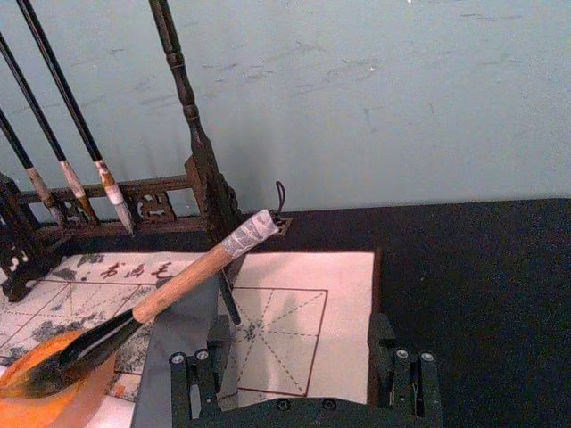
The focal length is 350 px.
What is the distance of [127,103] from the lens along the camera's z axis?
0.425 meters

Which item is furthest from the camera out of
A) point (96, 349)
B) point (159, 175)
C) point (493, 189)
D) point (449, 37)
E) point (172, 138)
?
point (159, 175)

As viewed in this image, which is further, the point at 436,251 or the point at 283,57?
the point at 283,57

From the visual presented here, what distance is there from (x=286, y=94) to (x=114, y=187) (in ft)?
0.645

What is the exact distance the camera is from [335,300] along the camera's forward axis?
293 millimetres

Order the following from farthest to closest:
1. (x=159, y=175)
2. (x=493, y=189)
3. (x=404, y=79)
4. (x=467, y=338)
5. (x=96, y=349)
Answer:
(x=159, y=175) > (x=493, y=189) > (x=404, y=79) > (x=467, y=338) > (x=96, y=349)

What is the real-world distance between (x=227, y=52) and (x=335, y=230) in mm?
220

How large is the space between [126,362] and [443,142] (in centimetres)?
35.9

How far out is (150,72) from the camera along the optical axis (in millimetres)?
396

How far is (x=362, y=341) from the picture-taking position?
254mm

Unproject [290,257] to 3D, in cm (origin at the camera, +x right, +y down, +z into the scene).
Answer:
(0.7, 4.3, 35.6)

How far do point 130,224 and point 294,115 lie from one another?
205mm

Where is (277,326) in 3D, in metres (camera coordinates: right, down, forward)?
(-0.005, 0.091, 0.282)

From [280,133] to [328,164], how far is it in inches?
2.57

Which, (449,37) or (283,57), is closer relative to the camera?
(449,37)

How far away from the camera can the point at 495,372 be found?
0.220 metres

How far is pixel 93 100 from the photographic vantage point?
434 millimetres

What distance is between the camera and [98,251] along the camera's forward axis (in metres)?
0.444

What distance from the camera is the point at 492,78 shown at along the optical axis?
0.320 metres

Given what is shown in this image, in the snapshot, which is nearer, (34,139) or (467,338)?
(467,338)

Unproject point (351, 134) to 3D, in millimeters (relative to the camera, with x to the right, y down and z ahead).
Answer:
(73, -87, 379)

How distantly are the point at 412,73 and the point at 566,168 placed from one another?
0.181 m

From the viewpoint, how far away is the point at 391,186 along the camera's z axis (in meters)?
0.400
